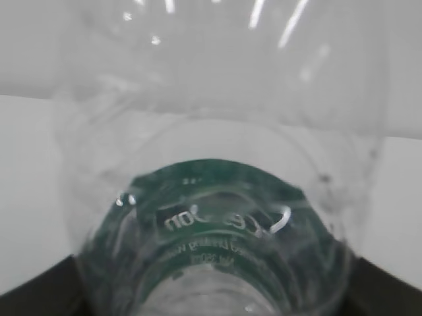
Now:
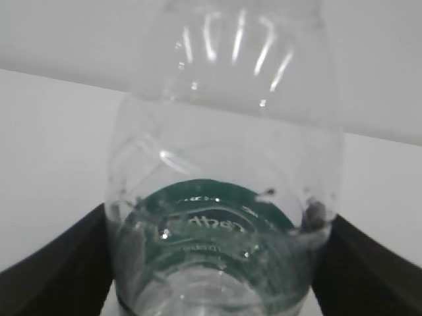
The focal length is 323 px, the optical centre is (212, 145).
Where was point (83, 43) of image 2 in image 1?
[60, 56]
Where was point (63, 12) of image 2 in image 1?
[37, 25]
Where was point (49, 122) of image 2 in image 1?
[26, 142]
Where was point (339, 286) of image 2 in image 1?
on the gripper
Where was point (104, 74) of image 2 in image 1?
[85, 87]
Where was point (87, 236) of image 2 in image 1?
on the gripper
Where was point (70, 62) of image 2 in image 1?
[49, 78]
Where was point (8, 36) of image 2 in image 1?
out of view
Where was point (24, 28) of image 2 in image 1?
out of view
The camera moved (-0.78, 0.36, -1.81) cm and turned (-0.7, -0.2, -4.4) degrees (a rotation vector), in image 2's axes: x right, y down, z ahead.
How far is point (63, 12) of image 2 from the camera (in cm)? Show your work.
Match in image 1: (37, 25)
Lens distortion: small
Without the rotation = (37, 25) rotated by (0.7, 0.2, 4.4) degrees = (47, 8)
Disparity in x = 47 - 63 = -16 px
Pixels from centre = 47 - 212 = -165 px
Depth = (focal length * move right - pixels from centre * move ahead) / disparity = (323 * (-0.78) - (-165) * (-1.81)) / (-16) = (-251.94 - 298.65) / (-16) = -550.59 / (-16) = 34.4 cm
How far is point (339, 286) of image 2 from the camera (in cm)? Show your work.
Match in image 1: it moves with the camera, so can't triangulate
Estimated depth ~ 9.2 cm
